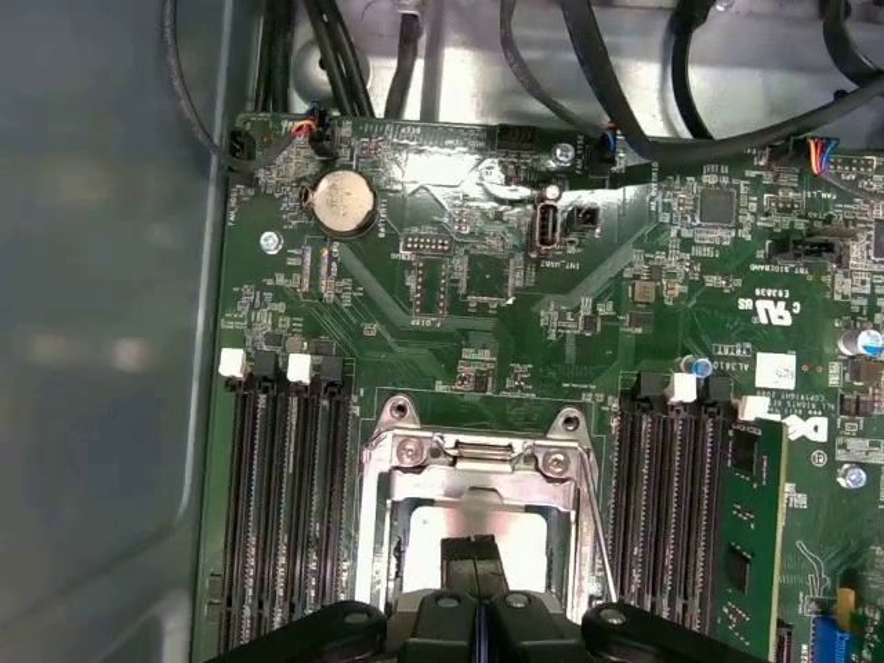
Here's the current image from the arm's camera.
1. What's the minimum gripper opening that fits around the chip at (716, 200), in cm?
1.2 centimetres or so.
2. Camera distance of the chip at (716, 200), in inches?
About 7.1 inches.
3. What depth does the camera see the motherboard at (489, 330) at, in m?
I'd say 0.180 metres.
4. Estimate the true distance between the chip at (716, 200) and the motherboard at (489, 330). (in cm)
My estimate is 8.7 centimetres.
